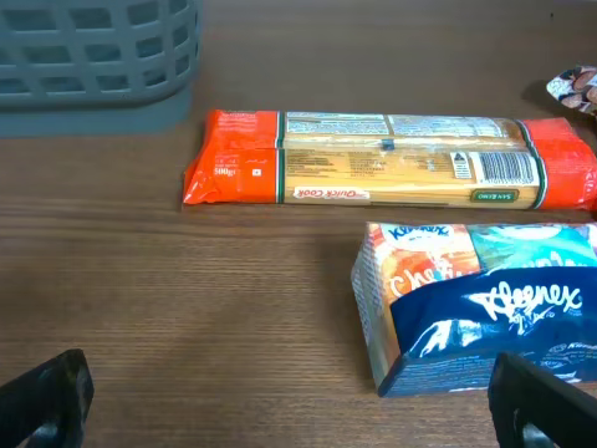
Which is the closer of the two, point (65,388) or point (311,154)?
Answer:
Pretty sure it's point (65,388).
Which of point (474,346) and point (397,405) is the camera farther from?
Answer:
My answer is point (397,405).
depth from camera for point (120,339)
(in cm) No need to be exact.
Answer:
It's roughly 22 centimeters from the lens.
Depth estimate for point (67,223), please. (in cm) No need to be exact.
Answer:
Point (67,223) sits about 27 centimeters away.
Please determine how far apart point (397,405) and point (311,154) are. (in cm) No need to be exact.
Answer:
Around 16 centimeters.
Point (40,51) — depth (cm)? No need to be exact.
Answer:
Somewhere near 25 centimeters.
